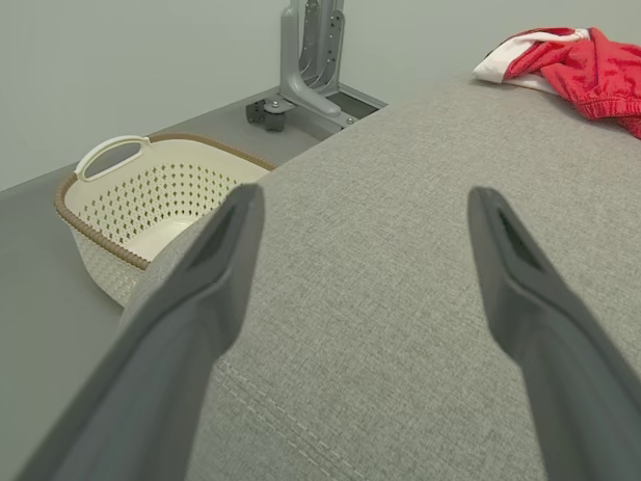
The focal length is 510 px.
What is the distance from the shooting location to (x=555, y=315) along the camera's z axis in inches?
3.03

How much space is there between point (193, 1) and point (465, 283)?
729 millimetres

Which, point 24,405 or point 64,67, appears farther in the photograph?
point 64,67

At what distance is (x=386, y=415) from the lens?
0.24 metres

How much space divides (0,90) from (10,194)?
16.2 centimetres

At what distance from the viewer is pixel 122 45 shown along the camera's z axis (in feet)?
2.47

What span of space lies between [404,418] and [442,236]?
0.377ft

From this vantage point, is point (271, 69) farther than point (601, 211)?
Yes

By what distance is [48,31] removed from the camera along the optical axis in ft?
2.17

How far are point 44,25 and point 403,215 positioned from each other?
600 mm

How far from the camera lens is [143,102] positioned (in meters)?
0.83

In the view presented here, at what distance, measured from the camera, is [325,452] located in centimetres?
23.5

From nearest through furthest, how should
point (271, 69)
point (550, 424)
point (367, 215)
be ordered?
point (550, 424) < point (367, 215) < point (271, 69)

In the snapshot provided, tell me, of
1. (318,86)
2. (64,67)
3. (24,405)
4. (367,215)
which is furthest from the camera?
(318,86)

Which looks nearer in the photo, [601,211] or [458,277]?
[458,277]

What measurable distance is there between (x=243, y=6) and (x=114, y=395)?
0.94 m

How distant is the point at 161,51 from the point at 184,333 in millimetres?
838

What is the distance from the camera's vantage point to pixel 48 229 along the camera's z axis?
0.76 m

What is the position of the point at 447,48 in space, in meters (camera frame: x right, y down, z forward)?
(0.241, -0.366, 0.915)

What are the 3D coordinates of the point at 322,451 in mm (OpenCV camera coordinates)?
(1, 92, 235)

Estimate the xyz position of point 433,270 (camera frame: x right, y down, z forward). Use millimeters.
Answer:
(65, 17, 289)

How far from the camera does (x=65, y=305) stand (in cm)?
66.1

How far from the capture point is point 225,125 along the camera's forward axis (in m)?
1.09
